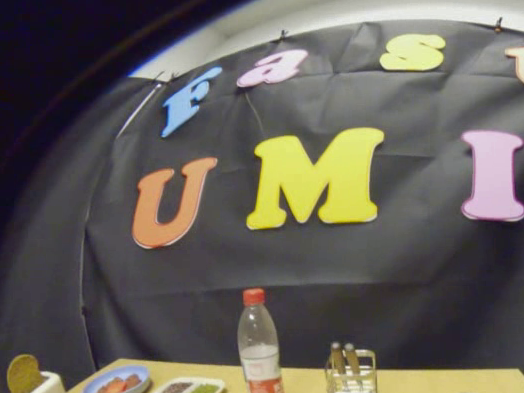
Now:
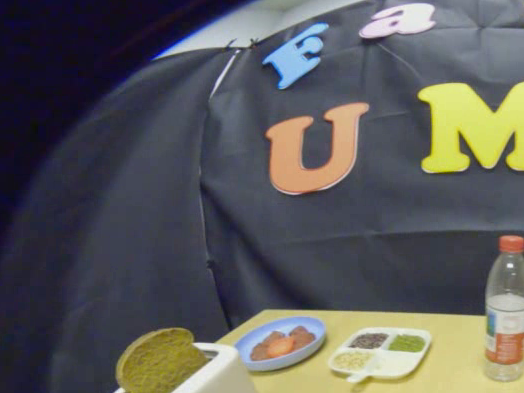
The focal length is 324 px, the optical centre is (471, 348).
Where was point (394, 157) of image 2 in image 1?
[228, 213]
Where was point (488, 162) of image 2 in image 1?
[302, 216]
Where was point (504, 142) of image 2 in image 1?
[318, 194]
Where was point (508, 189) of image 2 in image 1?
[319, 241]
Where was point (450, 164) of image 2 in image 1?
[269, 220]
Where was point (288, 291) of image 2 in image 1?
[139, 343]
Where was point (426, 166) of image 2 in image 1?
[250, 222]
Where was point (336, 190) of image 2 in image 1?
[178, 246]
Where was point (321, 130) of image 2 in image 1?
[177, 184]
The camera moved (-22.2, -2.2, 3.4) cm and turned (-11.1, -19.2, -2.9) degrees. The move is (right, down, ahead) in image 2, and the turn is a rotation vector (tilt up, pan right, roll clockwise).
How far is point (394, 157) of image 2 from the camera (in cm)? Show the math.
Same point in image 1: (228, 213)
Lens distortion: too large to triangulate
Depth by eye ≈ 65.3 cm
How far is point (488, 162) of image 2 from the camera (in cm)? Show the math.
Same point in image 1: (302, 216)
Lens distortion: too large to triangulate
Depth by eye ≈ 65.2 cm
